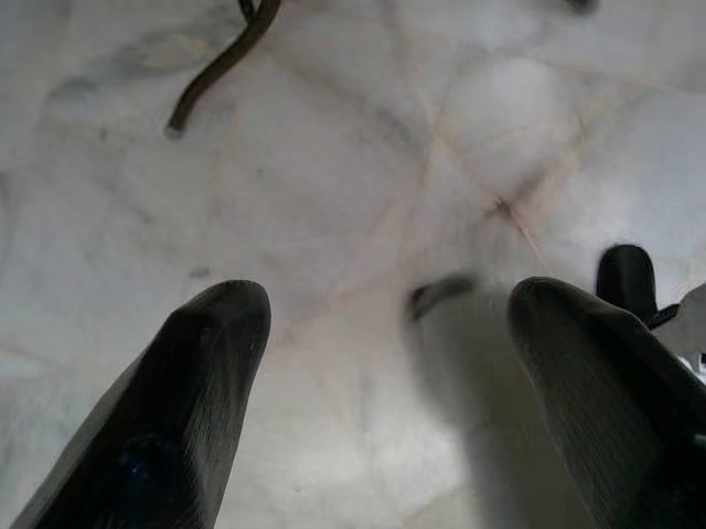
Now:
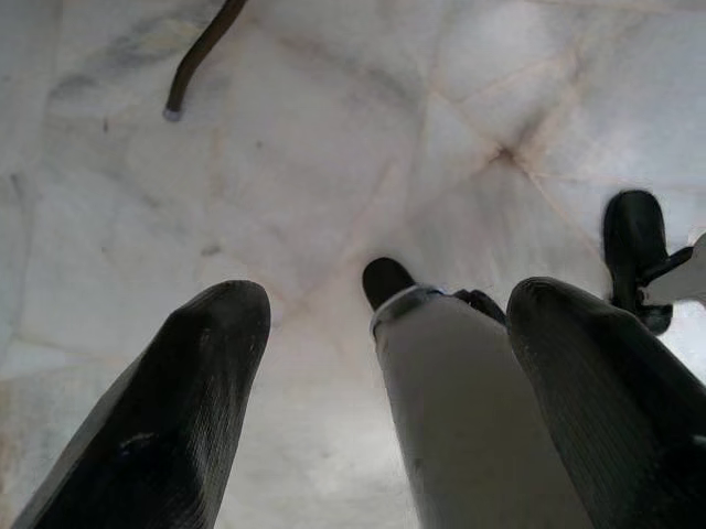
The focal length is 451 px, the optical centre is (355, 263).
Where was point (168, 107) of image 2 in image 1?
[170, 124]
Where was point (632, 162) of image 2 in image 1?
[623, 229]
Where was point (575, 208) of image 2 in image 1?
[565, 268]
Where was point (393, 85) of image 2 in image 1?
[400, 128]
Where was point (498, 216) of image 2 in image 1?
[490, 268]
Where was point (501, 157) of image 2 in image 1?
[498, 210]
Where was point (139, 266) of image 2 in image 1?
[125, 280]
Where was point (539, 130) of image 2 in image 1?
[538, 188]
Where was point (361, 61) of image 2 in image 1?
[370, 100]
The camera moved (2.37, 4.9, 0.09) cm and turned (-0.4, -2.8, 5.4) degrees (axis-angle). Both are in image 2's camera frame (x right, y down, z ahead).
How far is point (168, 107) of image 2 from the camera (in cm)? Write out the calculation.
In image 1: (170, 124)
Lens distortion: small
Without the rotation = (170, 124) rotated by (0.4, 2.8, -5.4) degrees = (183, 140)
Disparity in y = 140 - 107 = 33 px
Pixels from centre = 140 - 263 = -123 px
Depth = (focal length * move down - pixels from centre * move ahead) / disparity = (451 * 4.9 - (-123) * 0.09) / 33 = (2209.9 - (-11.07)) / 33 = 2220.97 / 33 = 67.3 cm
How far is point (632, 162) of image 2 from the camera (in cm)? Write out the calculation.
In image 1: (623, 229)
Lens distortion: small
Without the rotation = (623, 229) rotated by (0.4, 2.8, -5.4) degrees = (649, 198)
Disparity in y = 198 - 162 = 36 px
Pixels from centre = 198 - 263 = -65 px
Depth = (focal length * move down - pixels from centre * move ahead) / disparity = (451 * 4.9 - (-65) * 0.09) / 36 = (2209.9 - (-5.85)) / 36 = 2215.75 / 36 = 61.5 cm
